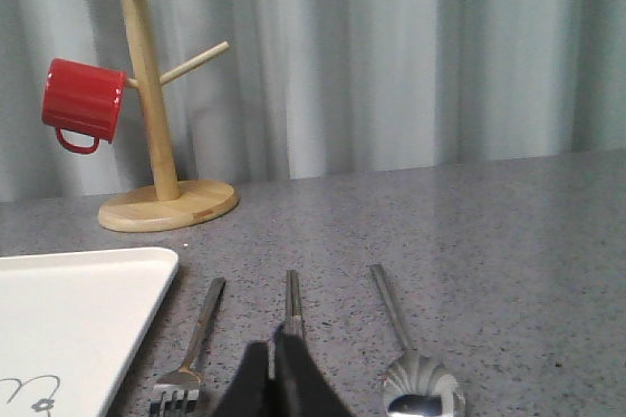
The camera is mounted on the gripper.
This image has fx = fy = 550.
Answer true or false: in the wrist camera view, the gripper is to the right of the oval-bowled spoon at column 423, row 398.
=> false
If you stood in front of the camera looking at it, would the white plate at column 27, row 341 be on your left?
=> no
